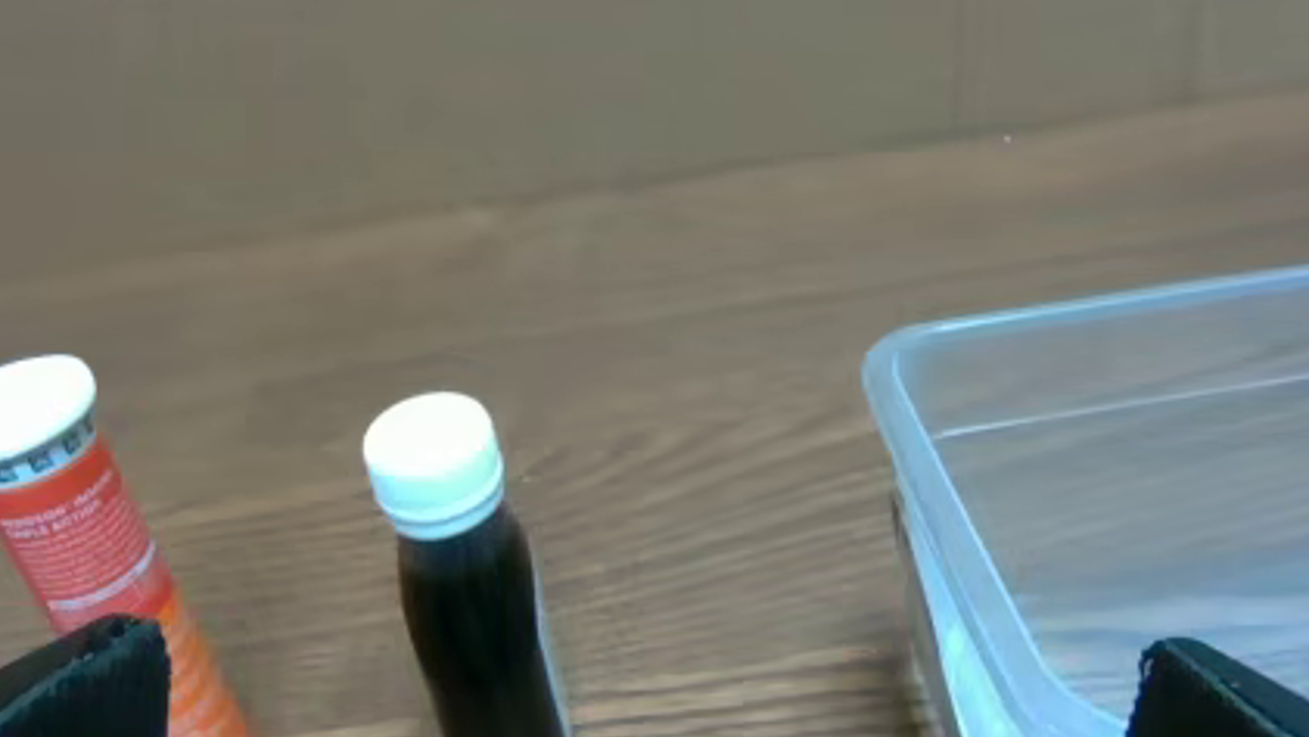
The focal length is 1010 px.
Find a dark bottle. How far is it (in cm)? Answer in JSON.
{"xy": [483, 642], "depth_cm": 23.3}
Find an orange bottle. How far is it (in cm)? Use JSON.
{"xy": [85, 564], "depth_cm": 22.4}
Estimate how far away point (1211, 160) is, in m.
0.55
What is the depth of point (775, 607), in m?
0.32
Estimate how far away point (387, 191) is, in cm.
61.4
